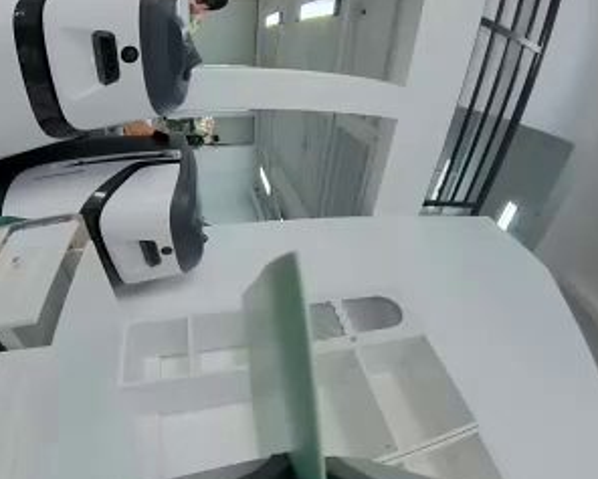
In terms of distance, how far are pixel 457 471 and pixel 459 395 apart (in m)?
0.330

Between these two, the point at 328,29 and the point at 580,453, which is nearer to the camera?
the point at 580,453

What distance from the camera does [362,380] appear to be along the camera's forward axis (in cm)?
100.8

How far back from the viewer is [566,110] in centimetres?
275.0

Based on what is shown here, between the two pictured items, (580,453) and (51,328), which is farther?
(580,453)

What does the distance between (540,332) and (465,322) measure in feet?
1.926

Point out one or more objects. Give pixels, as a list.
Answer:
- board [285,385]

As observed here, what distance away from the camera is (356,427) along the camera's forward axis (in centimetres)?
102.7

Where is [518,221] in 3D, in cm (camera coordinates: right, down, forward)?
(282.0, -35.4, 348.8)

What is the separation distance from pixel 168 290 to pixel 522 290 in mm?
2416

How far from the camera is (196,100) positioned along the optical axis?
5.808 feet

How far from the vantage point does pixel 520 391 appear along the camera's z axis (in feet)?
3.897

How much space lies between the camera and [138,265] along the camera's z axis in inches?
55.95

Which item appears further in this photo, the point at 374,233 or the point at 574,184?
the point at 574,184

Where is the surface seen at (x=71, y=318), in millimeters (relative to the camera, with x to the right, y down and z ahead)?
(-607, 180, 691)

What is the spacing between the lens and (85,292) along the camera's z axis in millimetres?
810

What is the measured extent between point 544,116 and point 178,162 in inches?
142.11

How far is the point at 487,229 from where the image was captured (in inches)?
107.99
